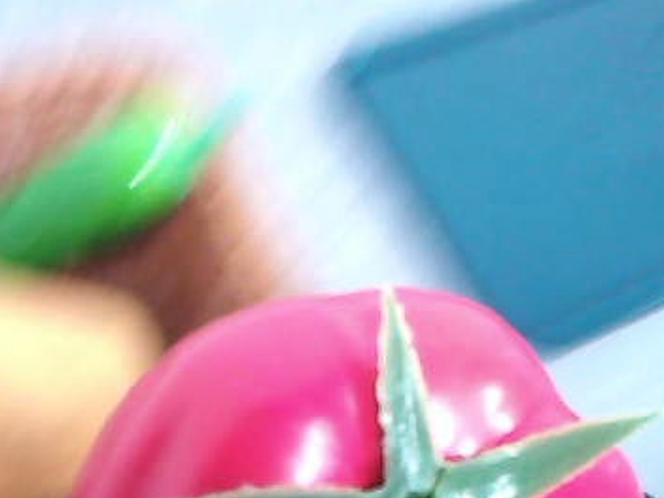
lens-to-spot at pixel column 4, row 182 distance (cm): 31
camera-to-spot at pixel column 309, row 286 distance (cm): 33
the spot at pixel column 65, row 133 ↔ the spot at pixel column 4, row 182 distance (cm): 3
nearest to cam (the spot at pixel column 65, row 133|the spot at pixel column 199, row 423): spot at pixel column 199, row 423
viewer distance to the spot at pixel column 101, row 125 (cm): 29
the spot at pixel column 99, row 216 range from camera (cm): 27
